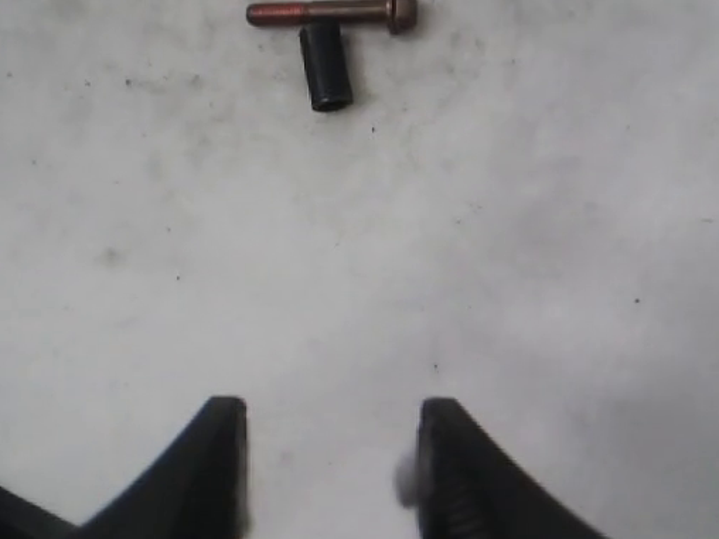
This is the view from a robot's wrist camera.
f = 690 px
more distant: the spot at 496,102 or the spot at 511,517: The spot at 496,102
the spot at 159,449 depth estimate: 307 millimetres
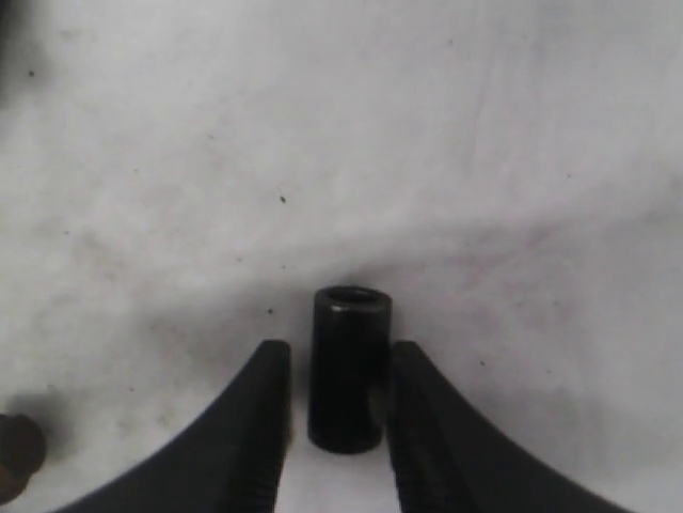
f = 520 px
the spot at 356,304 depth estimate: 116 millimetres
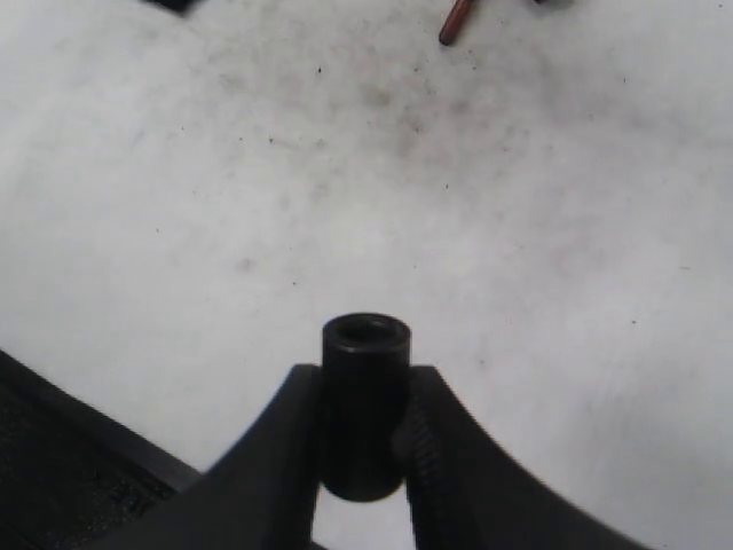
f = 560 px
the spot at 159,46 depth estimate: 388 millimetres
